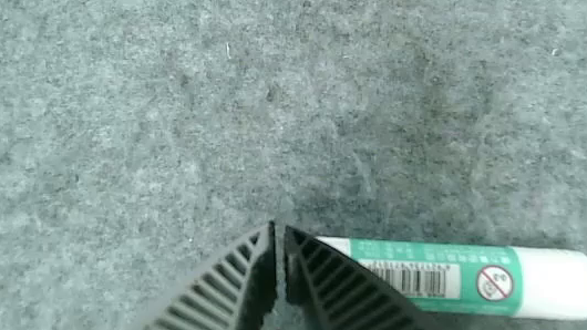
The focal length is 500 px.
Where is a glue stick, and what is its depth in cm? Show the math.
Pixel: (462, 280)
Edges: (455, 311), (459, 245)
Size in pixels = √((459 - 455)² + (311 - 245)²) = 66 px
Real size ≈ 1.8 cm
Distance from the camera = focal length · real size / size in pixels = 500 · 1.8 / 66 = 13.6 cm
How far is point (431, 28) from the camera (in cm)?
18.1
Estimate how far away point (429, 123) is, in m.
0.17
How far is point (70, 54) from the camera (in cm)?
17.3
